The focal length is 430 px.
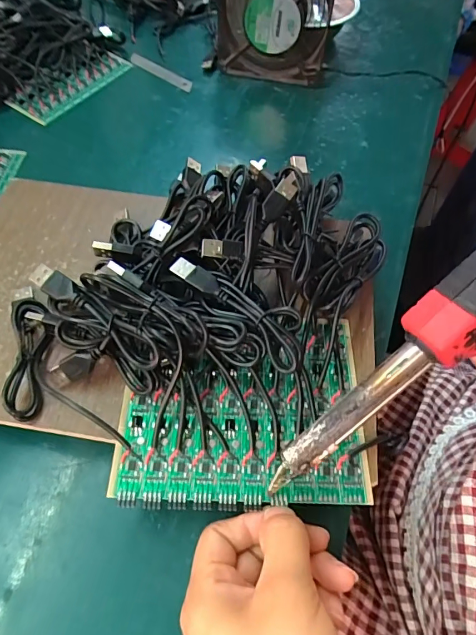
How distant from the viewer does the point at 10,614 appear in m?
0.23

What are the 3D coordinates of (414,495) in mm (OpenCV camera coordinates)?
(141, 143, 343)

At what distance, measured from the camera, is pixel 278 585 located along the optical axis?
0.585ft

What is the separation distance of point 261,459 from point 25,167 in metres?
0.36

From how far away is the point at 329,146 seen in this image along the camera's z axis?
444mm

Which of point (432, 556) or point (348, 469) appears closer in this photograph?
point (348, 469)

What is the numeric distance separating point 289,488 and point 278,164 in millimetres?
319

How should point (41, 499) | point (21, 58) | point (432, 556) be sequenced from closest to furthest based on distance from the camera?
point (41, 499), point (432, 556), point (21, 58)

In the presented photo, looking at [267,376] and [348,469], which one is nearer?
[348,469]

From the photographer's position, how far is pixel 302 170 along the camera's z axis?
316 mm

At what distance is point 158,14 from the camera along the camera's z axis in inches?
21.87

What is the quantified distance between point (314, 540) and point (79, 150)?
1.299 feet

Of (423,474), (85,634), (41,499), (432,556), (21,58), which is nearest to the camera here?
(85,634)

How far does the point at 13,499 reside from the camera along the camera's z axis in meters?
0.26

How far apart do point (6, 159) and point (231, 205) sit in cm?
24.1

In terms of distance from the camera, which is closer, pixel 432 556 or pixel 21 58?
pixel 432 556

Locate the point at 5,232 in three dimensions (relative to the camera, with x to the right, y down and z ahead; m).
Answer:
(-0.176, -0.064, 0.324)

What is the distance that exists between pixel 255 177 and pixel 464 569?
0.922 ft

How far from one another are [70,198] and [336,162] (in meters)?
0.26

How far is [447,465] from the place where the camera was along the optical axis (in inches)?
12.76

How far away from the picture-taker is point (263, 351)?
0.821 feet

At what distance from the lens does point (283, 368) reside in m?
0.24

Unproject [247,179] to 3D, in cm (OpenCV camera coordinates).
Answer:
(0.7, -10.5, 32.7)
